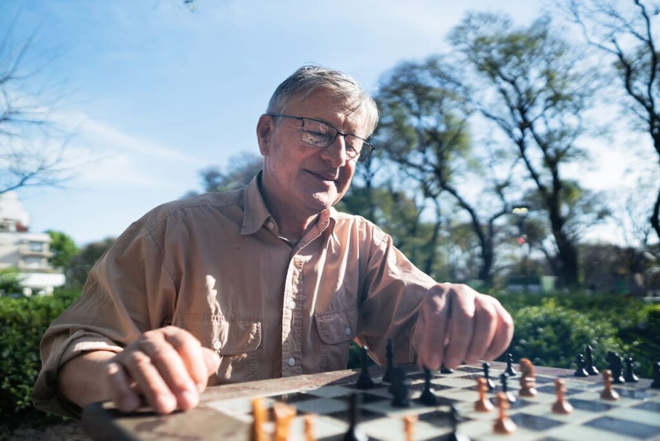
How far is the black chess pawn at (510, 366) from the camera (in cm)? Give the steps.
Edge pixels: (507, 353), (512, 376)
Actual size ≈ 3.0 cm
Size in pixels = √((512 − 507)² + (376 − 353)²) = 24 px
Focal length ≈ 540 px
Depth = focal length × actual size / size in pixels = 540 × 3.0 / 24 = 67.5 cm
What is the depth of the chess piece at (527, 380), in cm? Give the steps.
Edge pixels: (528, 359), (528, 397)
Actual size ≈ 4.0 cm
Size in pixels = 397 − 359 = 38 px
Depth = focal length × actual size / size in pixels = 540 × 4.0 / 38 = 56.8 cm
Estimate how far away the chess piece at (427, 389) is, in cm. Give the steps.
Edge pixels: (424, 366), (432, 406)
Actual size ≈ 4.0 cm
Size in pixels = √((432 − 424)² + (406 − 366)²) = 41 px
Depth = focal length × actual size / size in pixels = 540 × 4.0 / 41 = 52.7 cm
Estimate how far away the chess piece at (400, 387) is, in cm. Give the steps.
Edge pixels: (395, 367), (401, 407)
Actual size ≈ 4.0 cm
Size in pixels = √((401 − 395)² + (407 − 367)²) = 40 px
Depth = focal length × actual size / size in pixels = 540 × 4.0 / 40 = 54.0 cm
